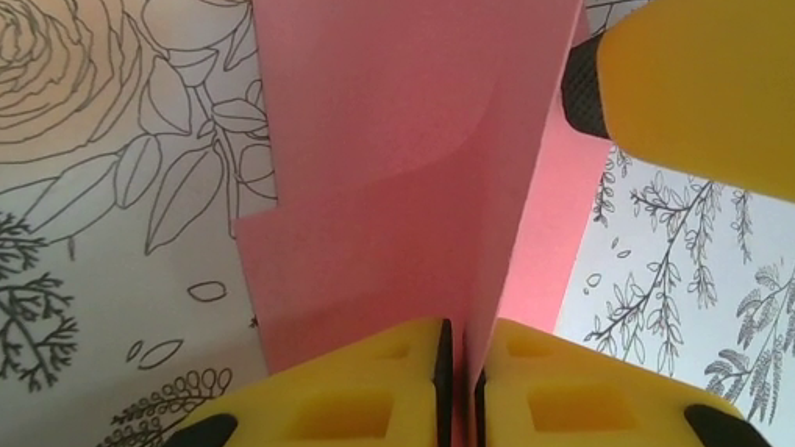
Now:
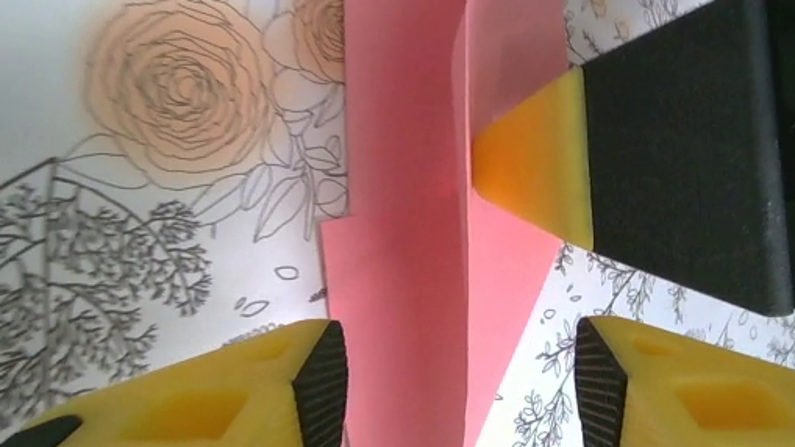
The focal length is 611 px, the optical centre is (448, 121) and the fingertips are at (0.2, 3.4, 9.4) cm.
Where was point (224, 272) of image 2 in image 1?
[98, 309]
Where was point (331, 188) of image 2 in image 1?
[263, 157]
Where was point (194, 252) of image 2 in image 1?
[40, 287]
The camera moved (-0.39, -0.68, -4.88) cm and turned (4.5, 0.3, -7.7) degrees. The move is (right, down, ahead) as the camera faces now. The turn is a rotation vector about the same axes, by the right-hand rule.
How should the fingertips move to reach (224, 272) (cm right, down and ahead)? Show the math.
Match in image 1: (98, 309)
Lens distortion: small
Without the rotation = (98, 309) rotated by (-4.5, -0.3, 7.7) degrees = (59, 313)
Parallax in x = 59 − 224 = -165 px
Pixels from centre = 59 − 448 = -389 px
Depth = (focal length × move right − pixels from centre × move ahead) / parallax = (611 × (-0.39) − (-389) × (-4.88)) / (-165) = (-238.29 − 1898.32) / (-165) = -2136.61 / (-165) = 12.9 cm
Right of the camera = (x − centre x) × depth / focal length = (224 − 448) × 12.9 / 611 = -4.7 cm
Down from the camera = (y − centre y) × depth / focal length = (272 − 121) × 12.9 / 611 = 3.2 cm
Offset = (right, down, depth) − fingertips = (-4.7, 3.2, 12.9) − (0.2, 3.4, 9.4) = (-4.9, -0.2, 3.5) cm
If I closed now, would that point be between the fingertips? no
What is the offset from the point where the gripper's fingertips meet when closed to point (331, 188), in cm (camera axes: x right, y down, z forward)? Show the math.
Match in image 1: (263, 157)
Lens distortion: small
Without the rotation = (263, 157) rotated by (-4.5, -0.3, 7.7) degrees = (252, 180)
Parallax in x = 252 − 331 = -79 px
Pixels from centre = 252 − 448 = -196 px
Depth = (focal length × move right − pixels from centre × move ahead) / parallax = (611 × (-0.39) − (-196) × (-4.88)) / (-79) = (-238.29 − 956.48) / (-79) = -1194.77 / (-79) = 15.1 cm
Right of the camera = (x − centre x) × depth / focal length = (331 − 448) × 15.1 / 611 = -2.9 cm
Down from the camera = (y − centre y) × depth / focal length = (188 − 121) × 15.1 / 611 = 1.7 cm
Offset = (right, down, depth) − fingertips = (-2.9, 1.7, 15.1) − (0.2, 3.4, 9.4) = (-3.1, -1.7, 5.7) cm
If I closed now, would that point be between the fingertips? no
